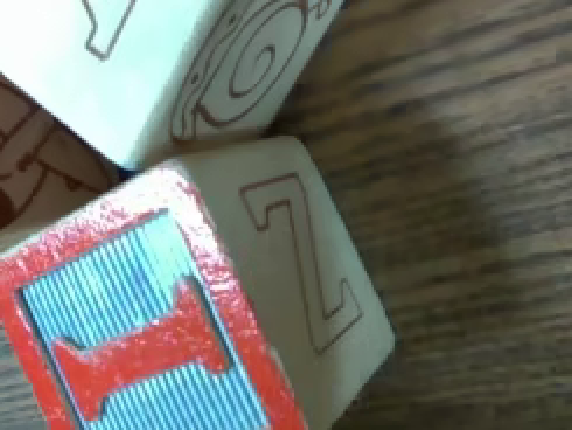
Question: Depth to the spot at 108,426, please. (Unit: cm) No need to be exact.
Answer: Roughly 8 cm.

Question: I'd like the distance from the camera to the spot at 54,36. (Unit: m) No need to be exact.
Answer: Roughly 0.07 m.

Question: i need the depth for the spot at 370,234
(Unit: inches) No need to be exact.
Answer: Roughly 4 in.

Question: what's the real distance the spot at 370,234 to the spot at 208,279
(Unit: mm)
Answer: Roughly 30 mm.

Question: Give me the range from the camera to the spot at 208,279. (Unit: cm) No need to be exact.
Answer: Roughly 7 cm.

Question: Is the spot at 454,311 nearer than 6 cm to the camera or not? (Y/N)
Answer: N.

